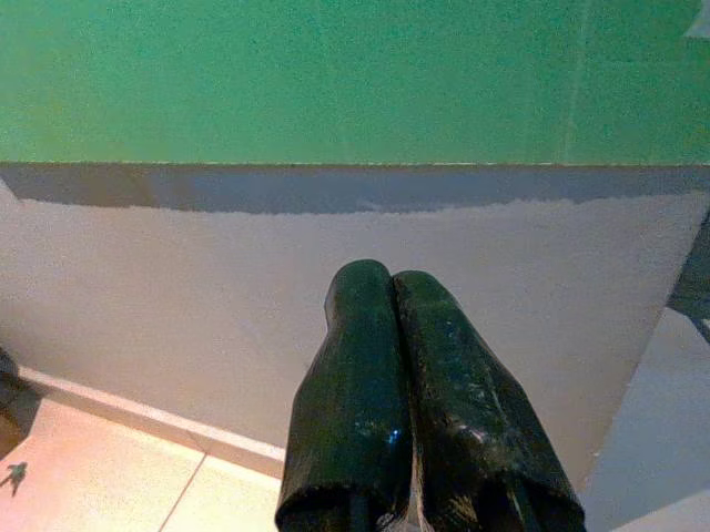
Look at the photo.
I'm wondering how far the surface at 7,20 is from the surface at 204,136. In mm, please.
141 mm
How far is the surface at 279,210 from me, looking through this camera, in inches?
13.2 in
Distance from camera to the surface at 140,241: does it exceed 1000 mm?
No
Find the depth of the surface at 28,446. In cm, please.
90.5 cm
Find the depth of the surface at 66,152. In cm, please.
35.6 cm
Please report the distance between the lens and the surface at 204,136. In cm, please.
29.5 cm
